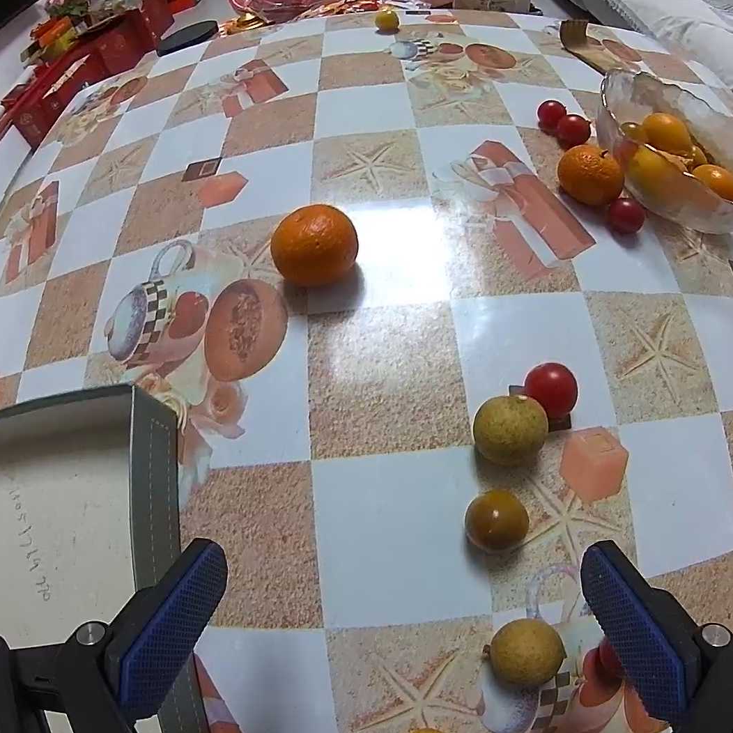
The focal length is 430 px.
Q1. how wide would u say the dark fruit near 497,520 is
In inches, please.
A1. About 0.9 inches.

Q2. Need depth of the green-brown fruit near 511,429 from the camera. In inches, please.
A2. About 5.6 inches.

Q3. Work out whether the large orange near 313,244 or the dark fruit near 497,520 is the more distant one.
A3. The large orange.

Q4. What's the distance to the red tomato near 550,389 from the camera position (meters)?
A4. About 0.153 meters.

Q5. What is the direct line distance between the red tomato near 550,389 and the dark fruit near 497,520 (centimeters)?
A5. About 5.3 centimeters.

